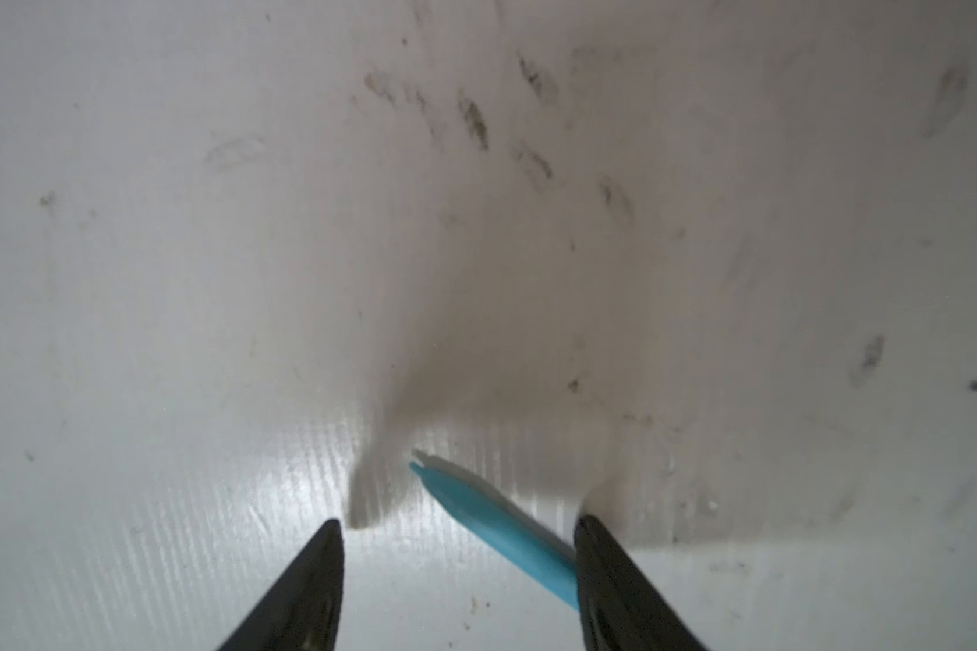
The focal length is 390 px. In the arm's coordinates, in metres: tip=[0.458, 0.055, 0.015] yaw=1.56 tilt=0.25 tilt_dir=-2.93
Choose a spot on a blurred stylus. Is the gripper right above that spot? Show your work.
Blurred stylus: pixel (491, 535)
Where the gripper would land: (449, 542)
Offset right in the image ≈ 0.010 m
Offset up in the image ≈ 0.004 m
Image right, in the arm's axes = (cos(yaw), sin(yaw)) = (cos(1.56), sin(1.56)) = (0.011, 1.000)
Image up, in the arm's axes = (-sin(yaw), cos(yaw)) = (-1.000, 0.011)
Move = offset right * image right + offset up * image up = 0.010 * (0.011, 1.000) + 0.004 * (-1.000, 0.011) = (-0.004, 0.010) m
Target = tip + move = (0.458, 0.055) + (-0.004, 0.010) = (0.454, 0.065) m
Distance to move = sqrt((-0.004)^2 + 0.010^2) = 0.011 m
Lined up (within 0.02 m)? 0.011 < 0.02, so yes
